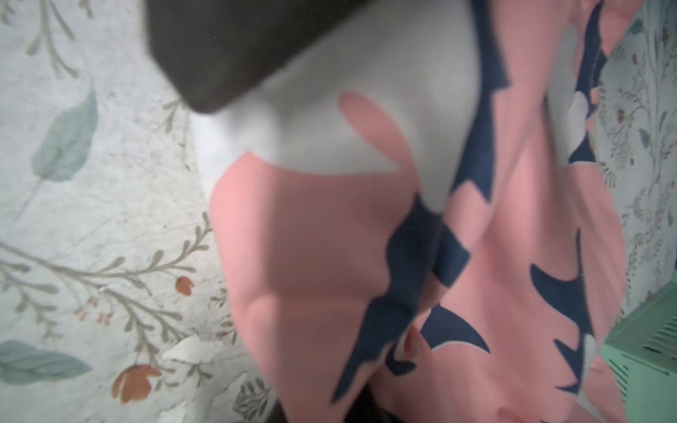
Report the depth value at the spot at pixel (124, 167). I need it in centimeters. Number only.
7.9
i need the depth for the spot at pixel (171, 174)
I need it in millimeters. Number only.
85
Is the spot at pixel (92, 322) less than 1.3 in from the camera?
Nope
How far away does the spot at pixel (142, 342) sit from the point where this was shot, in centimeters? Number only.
8.6
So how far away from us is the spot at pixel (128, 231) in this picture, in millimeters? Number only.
81
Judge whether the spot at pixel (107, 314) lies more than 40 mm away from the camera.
Yep
